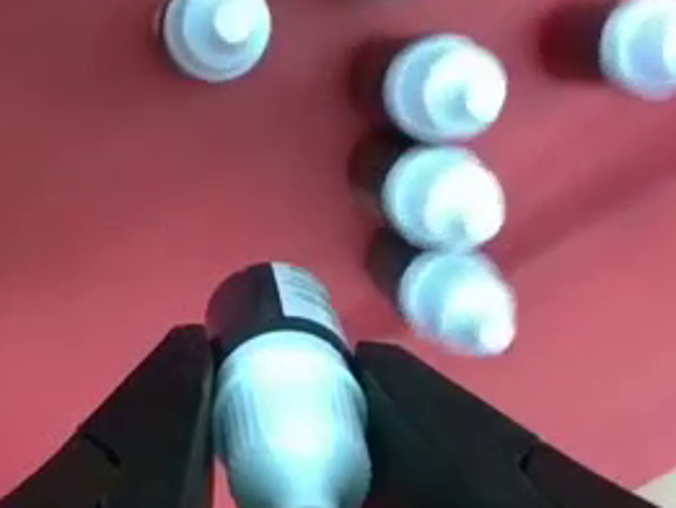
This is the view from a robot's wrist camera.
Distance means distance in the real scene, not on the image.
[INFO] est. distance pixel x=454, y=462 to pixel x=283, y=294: 41 mm
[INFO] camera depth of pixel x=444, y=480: 77 mm
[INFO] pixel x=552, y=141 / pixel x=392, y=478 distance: 125 mm
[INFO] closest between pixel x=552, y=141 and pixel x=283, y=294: Pixel x=283, y=294
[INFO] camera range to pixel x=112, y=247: 176 mm
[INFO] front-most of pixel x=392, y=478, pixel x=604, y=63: Pixel x=392, y=478
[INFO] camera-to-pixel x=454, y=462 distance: 76 mm
